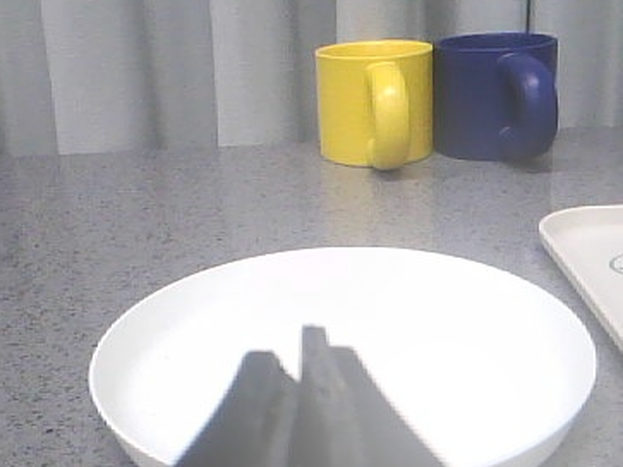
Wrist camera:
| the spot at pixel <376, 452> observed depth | 3.5 inches |
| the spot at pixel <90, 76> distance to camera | 27.3 inches |
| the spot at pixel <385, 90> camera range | 22.3 inches |
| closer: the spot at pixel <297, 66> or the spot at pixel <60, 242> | The spot at pixel <60, 242> |
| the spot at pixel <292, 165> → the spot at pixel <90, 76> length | 7.7 inches |
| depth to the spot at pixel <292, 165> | 25.1 inches |
